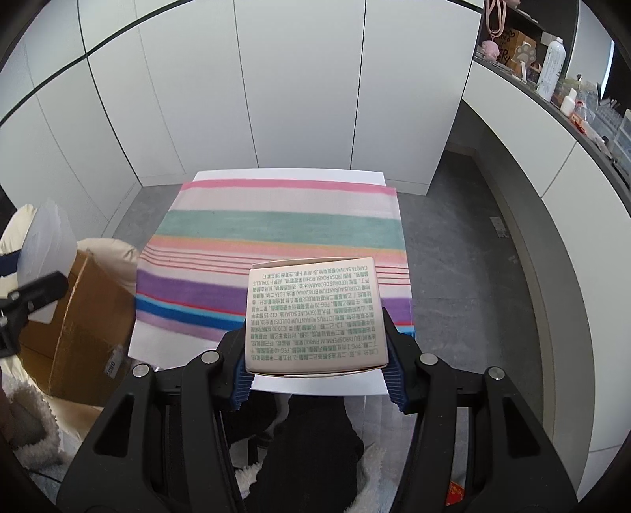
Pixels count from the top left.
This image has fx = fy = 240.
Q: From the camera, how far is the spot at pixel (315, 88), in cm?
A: 82.0 cm.
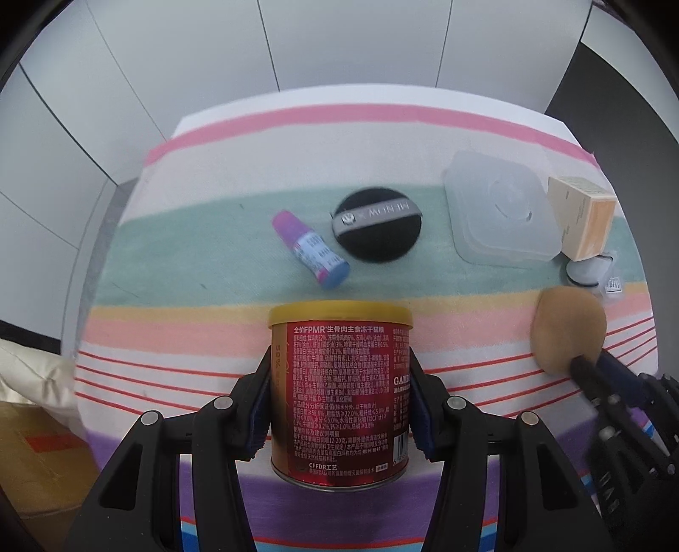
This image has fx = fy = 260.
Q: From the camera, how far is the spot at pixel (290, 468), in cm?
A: 7.3 cm.
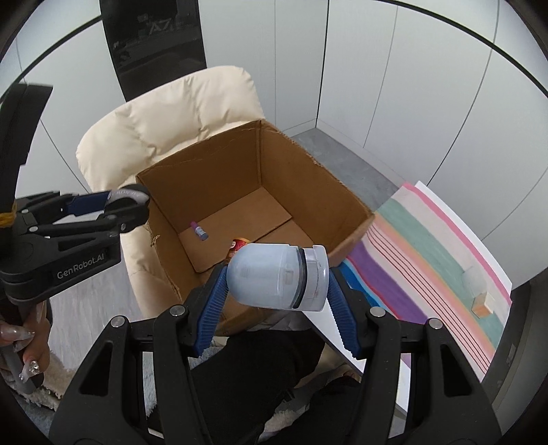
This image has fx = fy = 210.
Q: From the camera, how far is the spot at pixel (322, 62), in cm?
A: 104.8 cm.
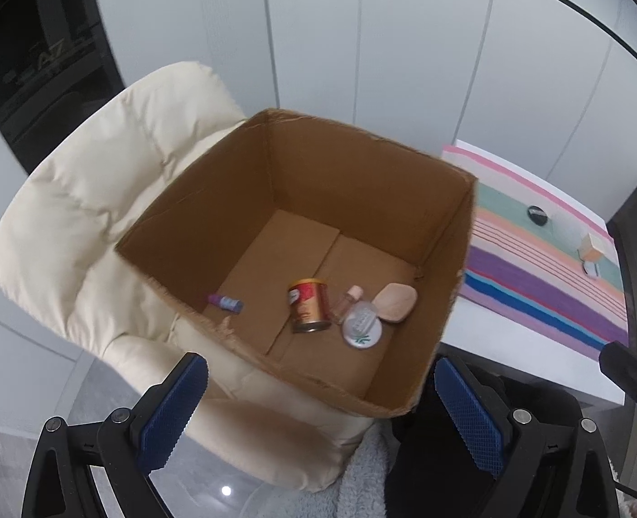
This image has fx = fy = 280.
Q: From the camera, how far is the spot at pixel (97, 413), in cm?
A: 65.4 cm.
